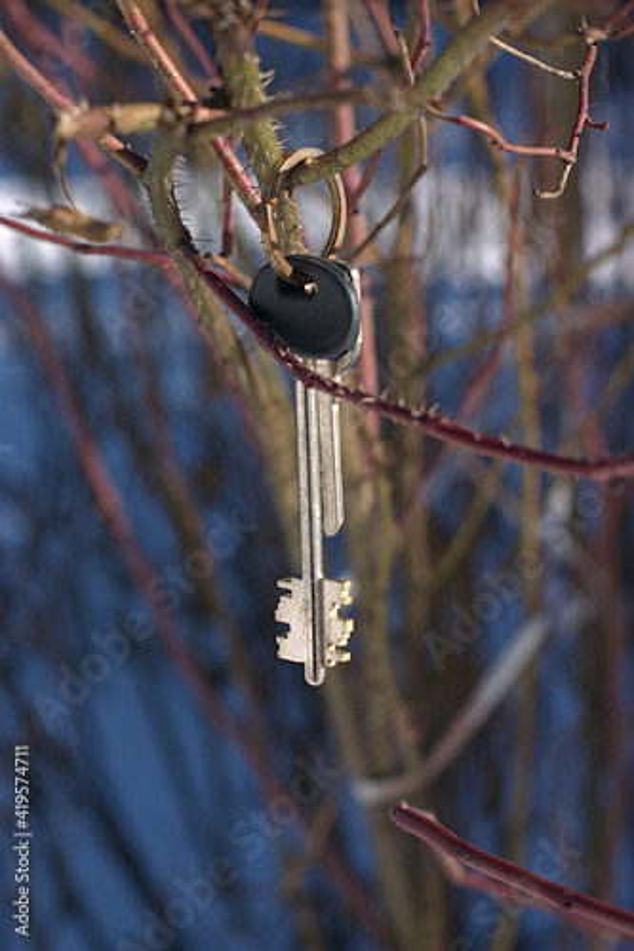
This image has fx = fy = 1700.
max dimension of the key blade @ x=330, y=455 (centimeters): 4.0
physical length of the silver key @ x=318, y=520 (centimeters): 9.7
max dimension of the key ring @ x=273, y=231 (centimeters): 2.8
